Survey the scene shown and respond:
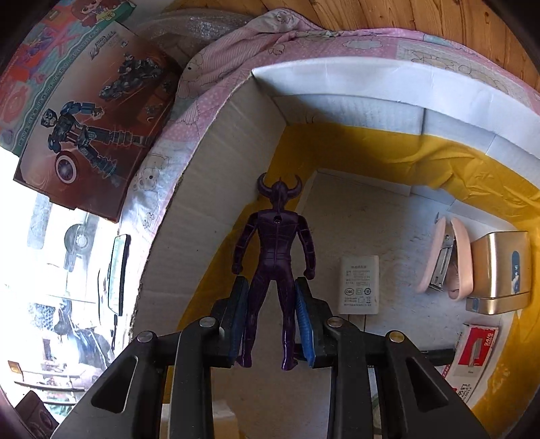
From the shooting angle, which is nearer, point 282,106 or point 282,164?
point 282,106

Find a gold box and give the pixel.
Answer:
(499, 270)

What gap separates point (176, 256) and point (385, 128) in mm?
127

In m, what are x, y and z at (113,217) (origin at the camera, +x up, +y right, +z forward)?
(0.028, -0.377, 0.399)

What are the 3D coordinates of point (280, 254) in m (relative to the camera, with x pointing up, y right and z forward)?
(-0.015, 0.006, 0.122)

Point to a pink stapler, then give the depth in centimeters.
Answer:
(445, 258), 10.4 centimeters

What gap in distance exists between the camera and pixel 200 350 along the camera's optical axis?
6.3cm

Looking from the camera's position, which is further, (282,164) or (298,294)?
(282,164)

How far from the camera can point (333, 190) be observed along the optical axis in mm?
176

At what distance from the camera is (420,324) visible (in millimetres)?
115

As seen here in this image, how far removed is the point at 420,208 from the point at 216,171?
0.154 metres

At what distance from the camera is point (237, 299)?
0.097 m

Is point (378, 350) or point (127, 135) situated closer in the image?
point (378, 350)

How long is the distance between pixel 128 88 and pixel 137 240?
0.368 meters

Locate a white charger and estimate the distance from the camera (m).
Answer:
(358,285), 0.130 m

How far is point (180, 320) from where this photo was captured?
105 mm

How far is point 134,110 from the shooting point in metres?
0.363

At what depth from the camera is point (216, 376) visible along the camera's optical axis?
0.181 metres

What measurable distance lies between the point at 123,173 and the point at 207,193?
0.449m

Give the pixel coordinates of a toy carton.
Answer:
(94,114)

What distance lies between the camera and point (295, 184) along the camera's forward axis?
16.4 cm
